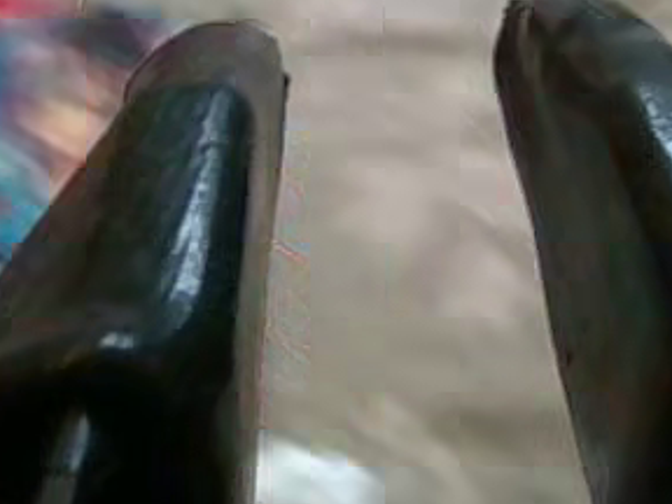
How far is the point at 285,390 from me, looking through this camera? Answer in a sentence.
Looking through the camera, the point at 285,390 is about 260 mm away.
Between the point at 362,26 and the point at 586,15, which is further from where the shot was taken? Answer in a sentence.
Between the point at 362,26 and the point at 586,15, the one that lies farther from the camera is the point at 362,26.
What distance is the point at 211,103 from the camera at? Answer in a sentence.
The point at 211,103 appears at a camera distance of 69 mm.
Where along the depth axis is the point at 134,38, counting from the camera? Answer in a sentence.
Judging by eye, the point at 134,38 is 291 mm from the camera.
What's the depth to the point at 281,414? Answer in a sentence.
The estimated depth of the point at 281,414 from the camera is 258 mm.
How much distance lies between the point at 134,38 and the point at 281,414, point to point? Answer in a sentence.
In the real scene, the point at 134,38 and the point at 281,414 are separated by 125 mm, point to point.
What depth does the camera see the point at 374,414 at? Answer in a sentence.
In camera coordinates, the point at 374,414 has a depth of 262 mm.
